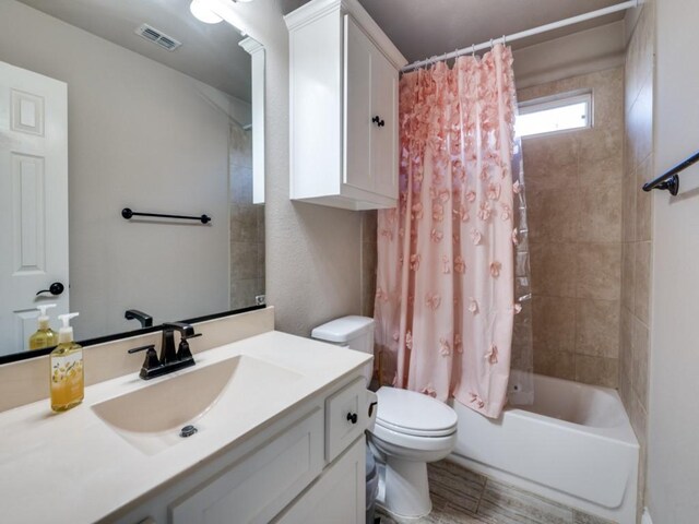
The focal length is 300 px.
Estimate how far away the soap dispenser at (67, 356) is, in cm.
66.9
